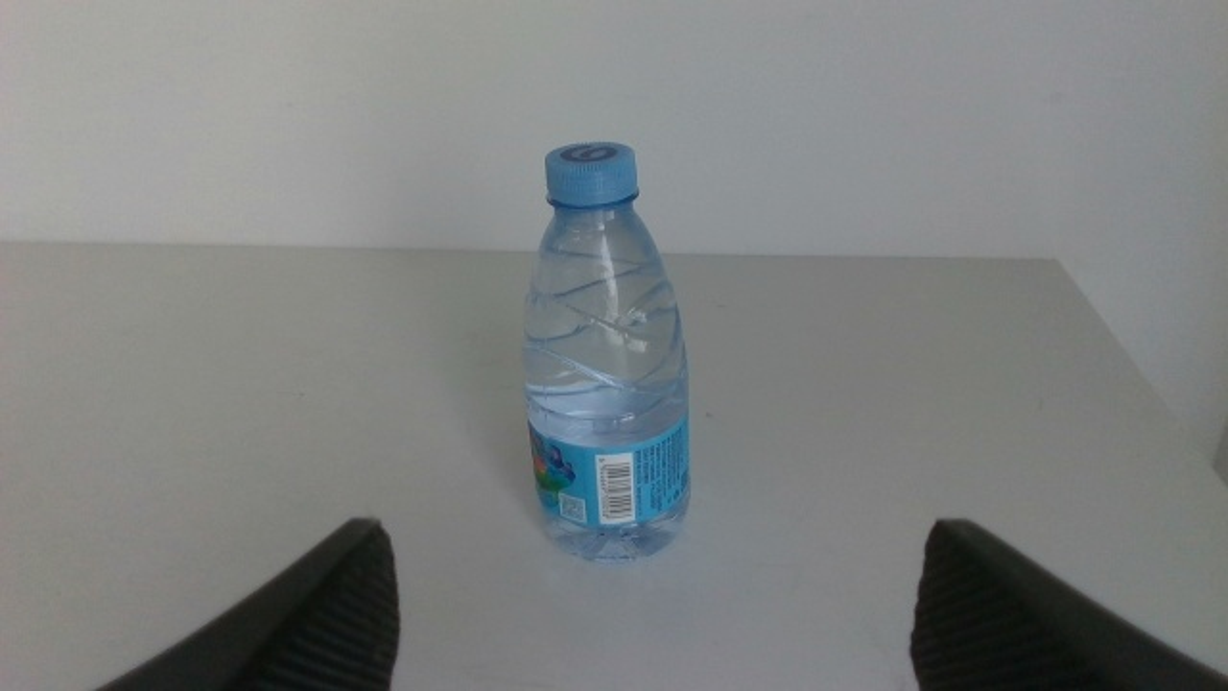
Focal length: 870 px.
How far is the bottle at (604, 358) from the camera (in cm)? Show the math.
True span ≈ 16.4 cm
Endpoints: (588, 145), (620, 558)
Span in pixels = √((620 - 588)² + (558 - 145)²) = 414 px
Distance from the camera = focal length · true span / span in pixels = 870 · 16.4 / 414 = 34.5 cm
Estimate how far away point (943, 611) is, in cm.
10.8
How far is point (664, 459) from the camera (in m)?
0.338
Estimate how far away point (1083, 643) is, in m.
0.082
